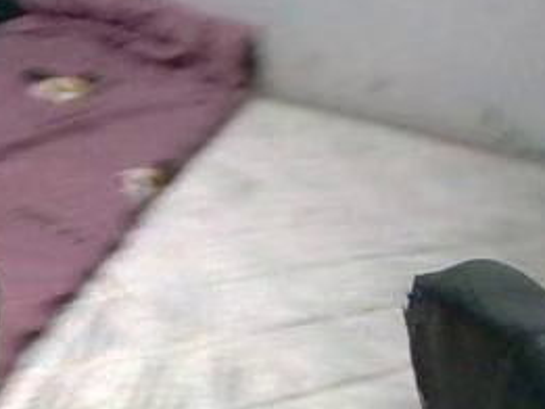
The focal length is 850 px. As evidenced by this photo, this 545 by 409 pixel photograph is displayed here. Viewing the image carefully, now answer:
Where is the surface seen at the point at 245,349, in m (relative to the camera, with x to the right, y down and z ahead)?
(-0.027, 0.135, 0.796)

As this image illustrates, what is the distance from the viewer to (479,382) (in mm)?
87

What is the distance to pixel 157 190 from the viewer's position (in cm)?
105.2

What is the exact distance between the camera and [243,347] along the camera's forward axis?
0.798 meters

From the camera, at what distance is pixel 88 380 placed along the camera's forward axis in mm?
701

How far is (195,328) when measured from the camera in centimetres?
80.9

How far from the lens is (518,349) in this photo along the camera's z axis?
0.260ft

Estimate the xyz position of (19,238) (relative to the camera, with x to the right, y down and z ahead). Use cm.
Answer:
(-25.8, 3.5, 85.1)

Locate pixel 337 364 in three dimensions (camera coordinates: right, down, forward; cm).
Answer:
(5.7, 14.9, 80.9)

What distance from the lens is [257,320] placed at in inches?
33.32

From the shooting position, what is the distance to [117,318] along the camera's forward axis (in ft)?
2.602

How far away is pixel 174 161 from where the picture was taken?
111.7cm
